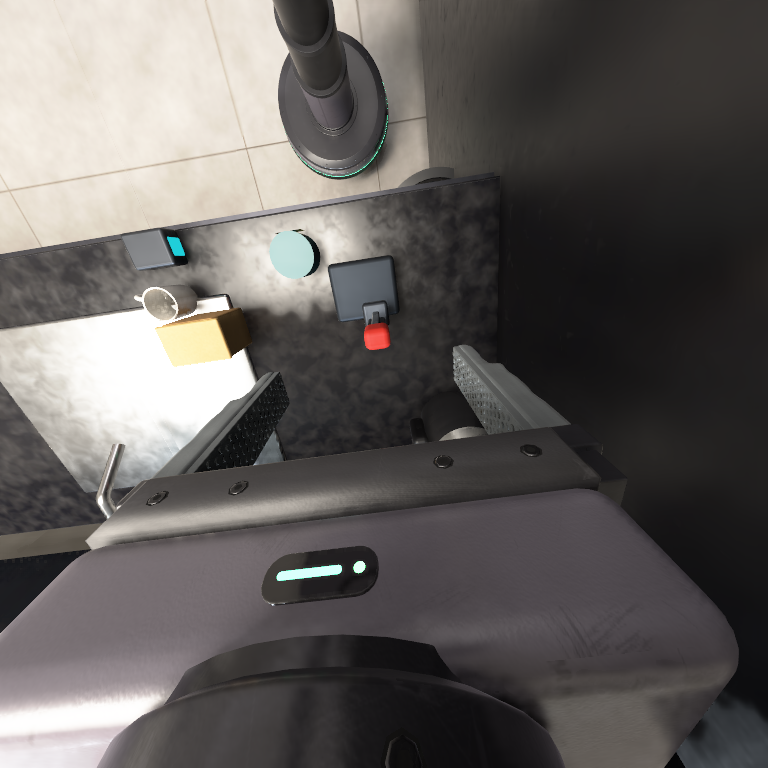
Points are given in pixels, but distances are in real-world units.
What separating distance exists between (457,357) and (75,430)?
49.67 inches

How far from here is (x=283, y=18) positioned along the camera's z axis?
63.2 cm

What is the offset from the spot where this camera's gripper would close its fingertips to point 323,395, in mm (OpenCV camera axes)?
(-177, 41, 694)

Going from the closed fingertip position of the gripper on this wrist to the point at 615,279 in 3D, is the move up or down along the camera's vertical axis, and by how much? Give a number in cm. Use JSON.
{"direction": "up", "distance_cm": 13.3}

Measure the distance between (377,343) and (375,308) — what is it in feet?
0.838

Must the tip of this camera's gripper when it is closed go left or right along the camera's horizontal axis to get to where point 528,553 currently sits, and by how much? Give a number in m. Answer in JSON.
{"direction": "right", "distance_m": 0.033}

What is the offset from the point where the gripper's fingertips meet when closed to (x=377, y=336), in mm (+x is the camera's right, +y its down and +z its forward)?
(0, -67, 245)

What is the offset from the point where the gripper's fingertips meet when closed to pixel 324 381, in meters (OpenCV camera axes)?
(-0.170, -0.002, 0.675)

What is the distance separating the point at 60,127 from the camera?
129.7 cm

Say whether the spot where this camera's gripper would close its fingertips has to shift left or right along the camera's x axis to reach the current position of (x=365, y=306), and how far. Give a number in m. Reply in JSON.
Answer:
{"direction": "left", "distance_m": 0.033}

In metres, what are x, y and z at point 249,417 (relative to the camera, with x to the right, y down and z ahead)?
(-0.065, 0.016, 0.136)

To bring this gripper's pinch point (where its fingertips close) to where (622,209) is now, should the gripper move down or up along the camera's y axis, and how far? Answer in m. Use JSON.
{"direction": "up", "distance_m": 0.210}

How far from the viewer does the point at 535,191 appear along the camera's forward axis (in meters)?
0.528

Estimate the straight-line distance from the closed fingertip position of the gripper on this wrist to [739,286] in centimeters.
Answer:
33.4

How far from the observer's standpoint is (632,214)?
338 millimetres

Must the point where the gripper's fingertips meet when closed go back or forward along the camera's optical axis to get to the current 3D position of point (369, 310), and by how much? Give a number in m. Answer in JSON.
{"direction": "forward", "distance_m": 0.479}

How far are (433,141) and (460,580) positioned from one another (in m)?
1.615

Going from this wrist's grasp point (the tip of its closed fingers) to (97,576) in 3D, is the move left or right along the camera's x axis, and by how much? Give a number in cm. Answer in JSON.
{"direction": "left", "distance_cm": 4.2}

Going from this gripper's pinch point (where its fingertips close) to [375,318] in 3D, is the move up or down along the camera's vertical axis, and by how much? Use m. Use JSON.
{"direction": "up", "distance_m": 0.130}

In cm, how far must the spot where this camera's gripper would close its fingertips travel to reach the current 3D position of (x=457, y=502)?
13.2
